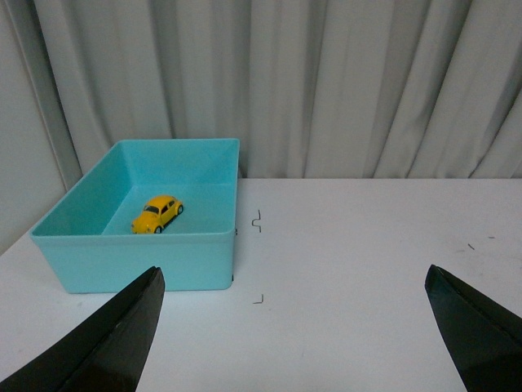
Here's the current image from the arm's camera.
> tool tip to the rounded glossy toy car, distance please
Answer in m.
0.444 m
